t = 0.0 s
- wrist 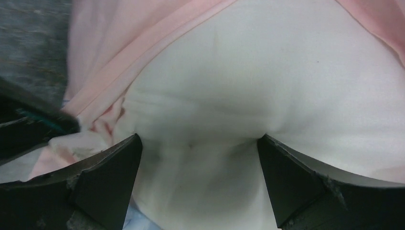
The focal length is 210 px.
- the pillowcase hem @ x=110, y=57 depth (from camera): 15cm.
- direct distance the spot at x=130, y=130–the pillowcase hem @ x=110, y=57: 5cm.
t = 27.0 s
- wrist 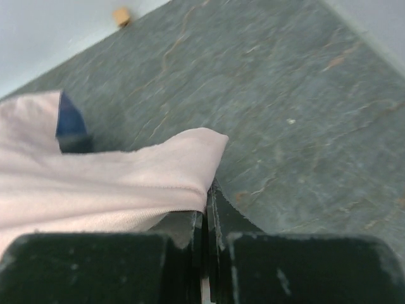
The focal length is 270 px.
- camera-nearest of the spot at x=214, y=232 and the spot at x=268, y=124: The spot at x=214, y=232.
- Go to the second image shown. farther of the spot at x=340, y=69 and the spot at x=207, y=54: The spot at x=207, y=54.
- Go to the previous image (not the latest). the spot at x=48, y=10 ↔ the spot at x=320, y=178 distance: 29cm.
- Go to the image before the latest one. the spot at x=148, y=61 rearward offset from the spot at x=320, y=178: 7cm.
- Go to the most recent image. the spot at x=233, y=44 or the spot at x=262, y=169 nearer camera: The spot at x=262, y=169.
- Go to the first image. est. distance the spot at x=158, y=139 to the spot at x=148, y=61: 5cm.
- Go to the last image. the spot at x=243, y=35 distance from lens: 46cm.
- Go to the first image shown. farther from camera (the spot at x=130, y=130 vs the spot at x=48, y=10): The spot at x=48, y=10.
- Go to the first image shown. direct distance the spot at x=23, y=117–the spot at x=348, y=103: 21cm.
